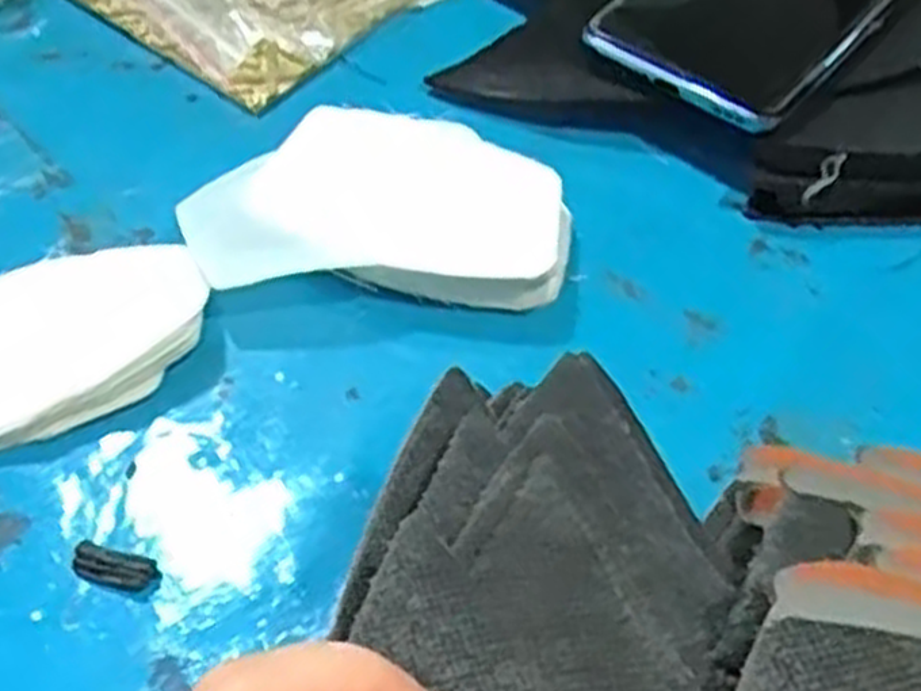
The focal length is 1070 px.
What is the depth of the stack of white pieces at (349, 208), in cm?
32.9
